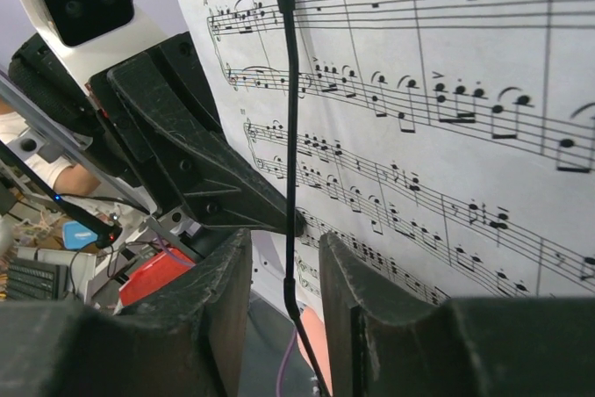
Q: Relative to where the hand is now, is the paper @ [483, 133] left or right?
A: right
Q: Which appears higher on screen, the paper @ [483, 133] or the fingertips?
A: the paper @ [483, 133]
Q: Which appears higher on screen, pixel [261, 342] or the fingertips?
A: the fingertips
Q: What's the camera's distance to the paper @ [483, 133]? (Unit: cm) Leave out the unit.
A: 7.1
